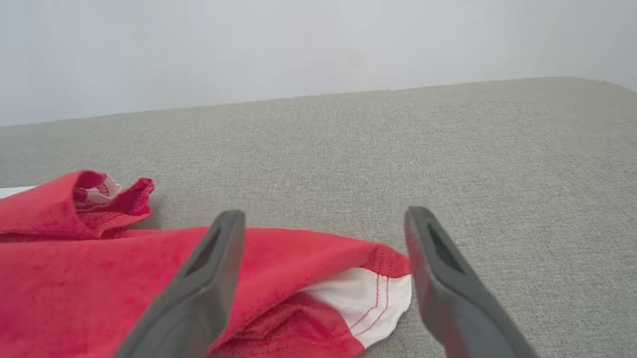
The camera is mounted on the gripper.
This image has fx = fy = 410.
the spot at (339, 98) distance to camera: 0.443 m
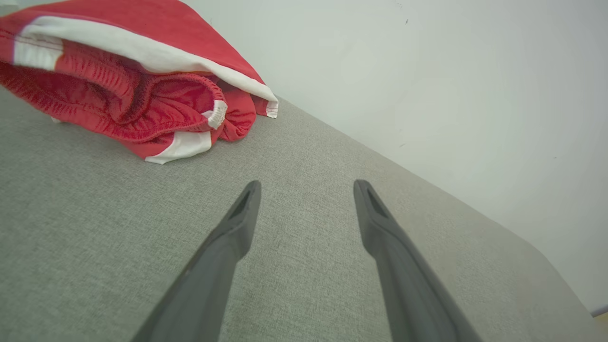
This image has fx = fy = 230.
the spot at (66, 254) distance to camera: 0.141 m
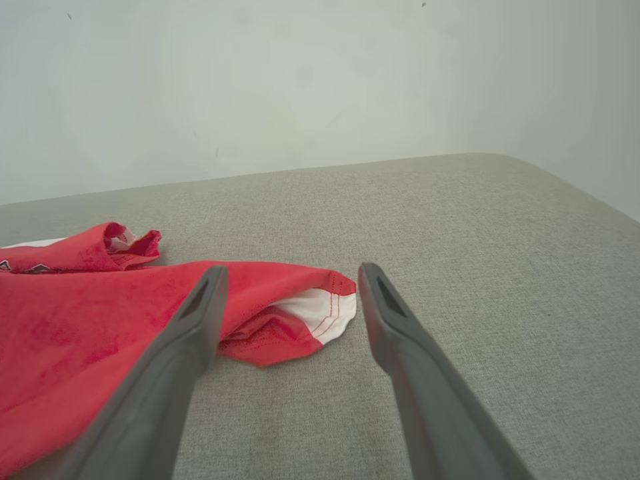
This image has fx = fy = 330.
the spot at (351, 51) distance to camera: 0.574 m
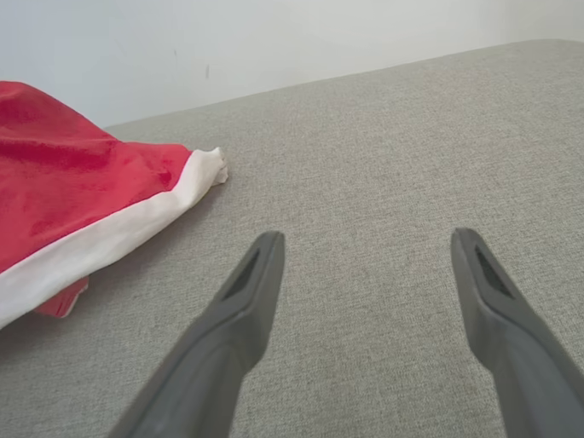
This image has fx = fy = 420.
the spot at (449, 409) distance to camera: 0.153 m
